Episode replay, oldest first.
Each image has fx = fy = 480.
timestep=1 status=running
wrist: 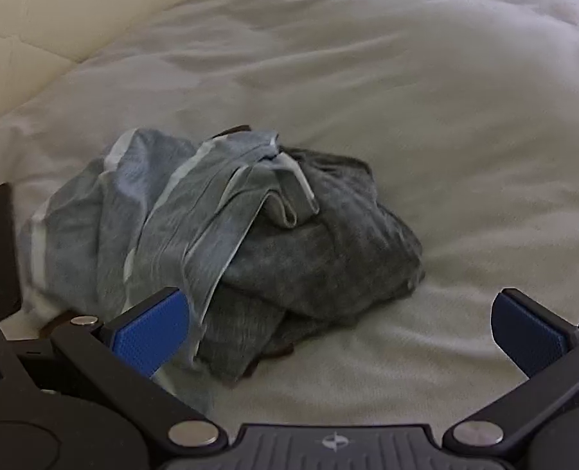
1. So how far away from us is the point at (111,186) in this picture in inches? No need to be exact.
14 inches.
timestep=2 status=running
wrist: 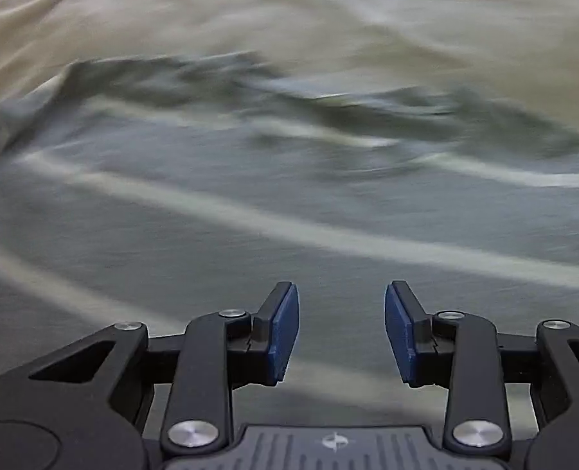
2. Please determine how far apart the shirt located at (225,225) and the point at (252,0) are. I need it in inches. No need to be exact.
10 inches.
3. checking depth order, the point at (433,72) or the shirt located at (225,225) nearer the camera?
The shirt located at (225,225).
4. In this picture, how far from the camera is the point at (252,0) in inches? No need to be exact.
16 inches.
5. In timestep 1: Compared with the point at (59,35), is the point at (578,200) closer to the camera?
Yes.
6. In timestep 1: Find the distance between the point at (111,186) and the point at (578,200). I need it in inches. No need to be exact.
16 inches.
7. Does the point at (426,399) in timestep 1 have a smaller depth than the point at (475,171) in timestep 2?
No.
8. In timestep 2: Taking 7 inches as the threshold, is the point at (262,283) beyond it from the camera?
Yes.
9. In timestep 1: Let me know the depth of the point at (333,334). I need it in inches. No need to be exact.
15 inches.
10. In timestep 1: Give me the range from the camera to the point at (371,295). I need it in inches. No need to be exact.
13 inches.
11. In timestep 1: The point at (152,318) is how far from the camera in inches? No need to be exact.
5 inches.
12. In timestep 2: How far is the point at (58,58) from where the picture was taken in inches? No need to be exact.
15 inches.
